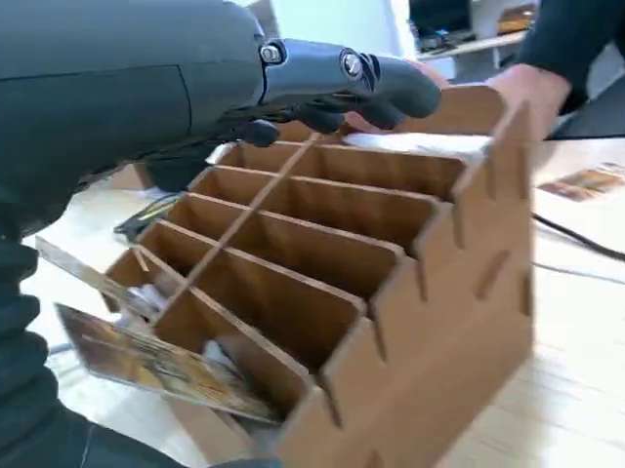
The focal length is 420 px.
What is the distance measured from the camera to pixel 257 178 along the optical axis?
0.25 metres

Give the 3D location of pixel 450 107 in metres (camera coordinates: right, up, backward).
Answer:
(0.062, 0.057, -0.186)

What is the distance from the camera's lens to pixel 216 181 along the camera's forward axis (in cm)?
29.2

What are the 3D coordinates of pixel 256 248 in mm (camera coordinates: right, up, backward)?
(-27, -7, -204)

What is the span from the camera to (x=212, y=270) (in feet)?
0.64

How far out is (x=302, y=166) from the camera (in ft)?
0.69

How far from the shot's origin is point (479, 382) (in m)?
0.18

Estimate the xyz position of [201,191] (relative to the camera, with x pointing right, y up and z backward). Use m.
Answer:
(-0.075, 0.029, -0.287)

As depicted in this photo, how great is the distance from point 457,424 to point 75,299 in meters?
0.39

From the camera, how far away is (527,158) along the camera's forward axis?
0.16 m

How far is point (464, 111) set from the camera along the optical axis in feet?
0.59

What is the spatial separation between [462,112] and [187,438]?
21.2 centimetres

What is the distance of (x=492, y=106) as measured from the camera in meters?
0.17

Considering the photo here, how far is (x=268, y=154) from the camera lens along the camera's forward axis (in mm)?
273
